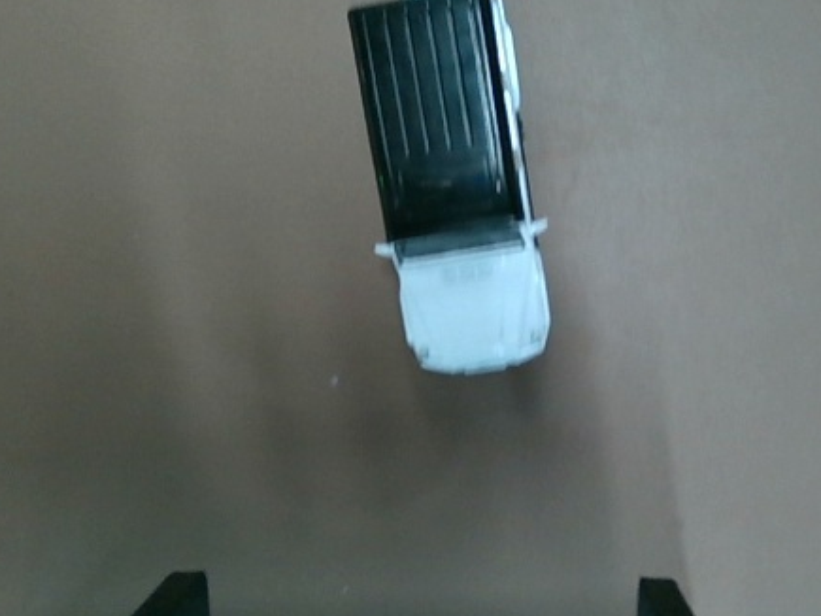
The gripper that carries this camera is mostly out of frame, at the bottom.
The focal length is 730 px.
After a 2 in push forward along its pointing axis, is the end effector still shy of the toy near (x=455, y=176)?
yes
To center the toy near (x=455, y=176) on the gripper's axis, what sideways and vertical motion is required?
right by 0.2 in / up by 3.9 in
